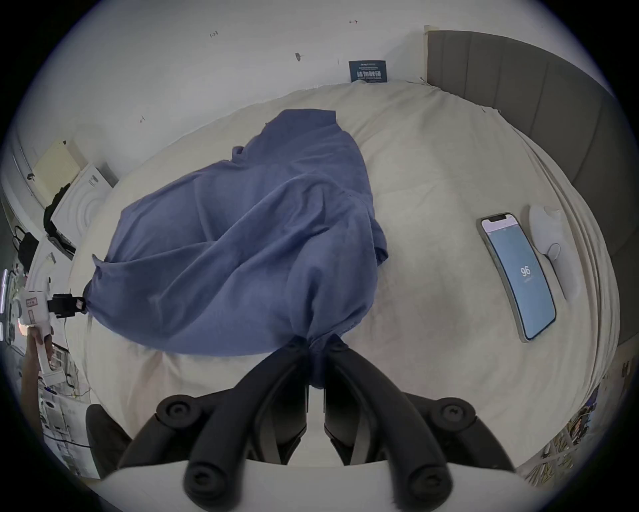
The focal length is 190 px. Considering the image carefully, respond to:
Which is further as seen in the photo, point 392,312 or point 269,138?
point 269,138

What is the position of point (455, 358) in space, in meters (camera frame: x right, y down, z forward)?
(0.111, 0.083, 0.113)

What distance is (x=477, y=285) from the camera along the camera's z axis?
0.448 ft

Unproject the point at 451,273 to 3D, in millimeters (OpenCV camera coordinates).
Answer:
(122, 16, 148)

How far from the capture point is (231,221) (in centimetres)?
22.8

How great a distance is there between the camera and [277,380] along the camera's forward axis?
65mm

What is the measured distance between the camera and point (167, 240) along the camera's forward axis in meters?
0.236

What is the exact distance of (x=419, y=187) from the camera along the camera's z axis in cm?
19.9

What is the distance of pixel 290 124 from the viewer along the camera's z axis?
28.2 centimetres

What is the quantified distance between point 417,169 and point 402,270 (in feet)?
0.481

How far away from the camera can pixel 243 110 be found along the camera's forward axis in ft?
1.951

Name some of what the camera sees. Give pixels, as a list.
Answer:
- phone (517, 274)
- white controller (549, 253)

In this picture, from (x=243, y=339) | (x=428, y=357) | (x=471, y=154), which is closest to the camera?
(x=428, y=357)

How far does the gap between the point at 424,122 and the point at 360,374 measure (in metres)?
0.403

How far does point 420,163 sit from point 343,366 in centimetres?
26.0

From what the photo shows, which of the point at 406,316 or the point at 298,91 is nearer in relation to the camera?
the point at 406,316

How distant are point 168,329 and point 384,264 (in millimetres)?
253

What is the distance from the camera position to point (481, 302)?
129mm
